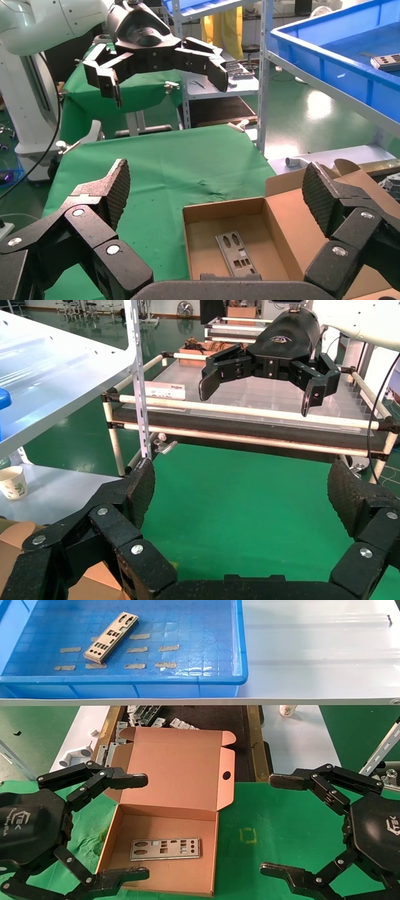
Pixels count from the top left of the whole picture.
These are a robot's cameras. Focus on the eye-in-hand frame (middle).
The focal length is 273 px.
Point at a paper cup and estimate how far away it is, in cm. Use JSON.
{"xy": [10, 481], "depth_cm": 72.4}
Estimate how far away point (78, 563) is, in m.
0.100
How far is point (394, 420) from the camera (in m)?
0.925
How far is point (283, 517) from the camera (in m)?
0.615
